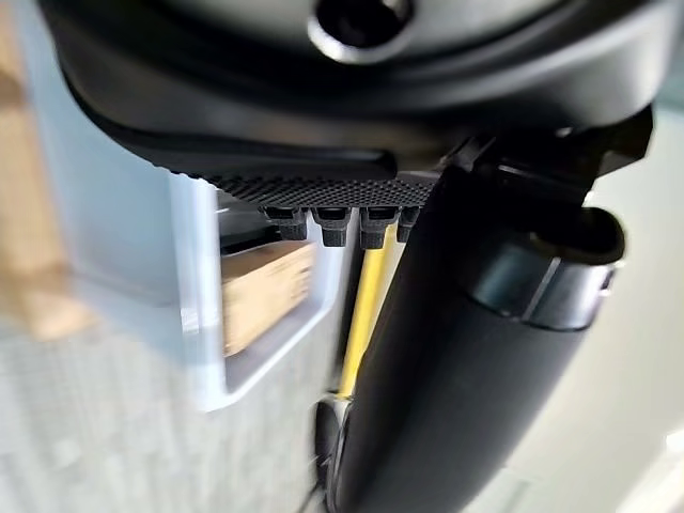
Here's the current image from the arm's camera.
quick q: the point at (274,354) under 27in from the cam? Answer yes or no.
yes
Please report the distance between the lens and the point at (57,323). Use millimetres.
About 471mm.
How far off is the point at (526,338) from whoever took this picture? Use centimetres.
The point at (526,338) sits about 5.1cm away.
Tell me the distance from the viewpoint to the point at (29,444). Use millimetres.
Somewhere near 630mm.
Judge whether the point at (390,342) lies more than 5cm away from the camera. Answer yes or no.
yes
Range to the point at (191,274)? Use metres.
Somewhere near 0.339m.
